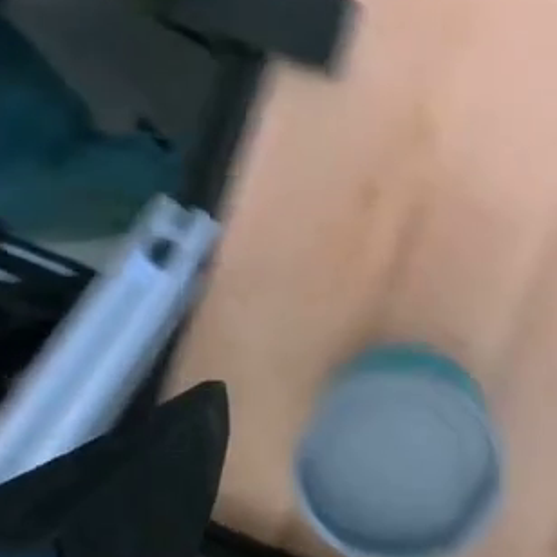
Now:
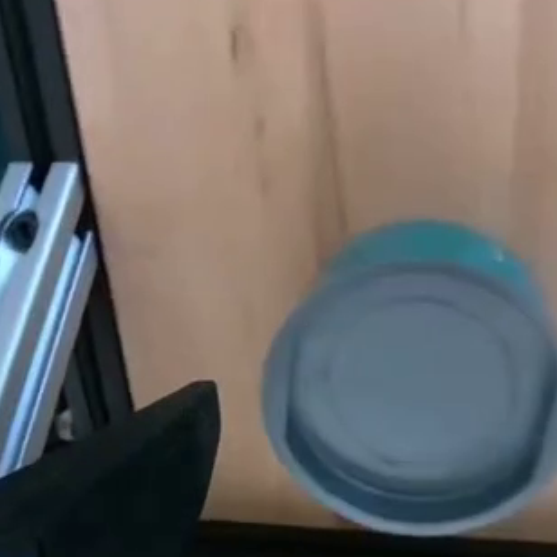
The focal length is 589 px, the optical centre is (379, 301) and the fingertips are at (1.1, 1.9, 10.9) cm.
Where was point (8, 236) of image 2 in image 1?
[151, 251]
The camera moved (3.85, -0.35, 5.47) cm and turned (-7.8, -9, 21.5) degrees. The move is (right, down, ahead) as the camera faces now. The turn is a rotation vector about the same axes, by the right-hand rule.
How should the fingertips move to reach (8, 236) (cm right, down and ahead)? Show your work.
Same point in image 1: (151, 251)
Lens distortion: small
Corrected for the turn = (151, 251) rotated by (7.8, 9, -21.5) degrees = (231, 243)
Disparity in x = 231 − 8 = 223 px
Pixels from centre = 231 − 379 = -148 px
Depth = (focal length × move right − pixels from centre × move ahead) ÷ disparity = (589 × 3.85 − (-148) × 5.47) ÷ 223 = (2267.65 − (-809.56)) ÷ 223 = 3077.21 ÷ 223 = 13.8 cm
Right of the camera = (x − centre x) × depth ÷ focal length = (8 − 379) × 13.8 ÷ 589 = -8.7 cm
Down from the camera = (y − centre y) × depth ÷ focal length = (236 − 301) × 13.8 ÷ 589 = -1.5 cm
Offset = (right, down, depth) − fingertips = (-8.7, -1.5, 13.8) − (1.1, 1.9, 10.9) = (-9.8, -3.4, 2.9) cm
Between the fingers? no
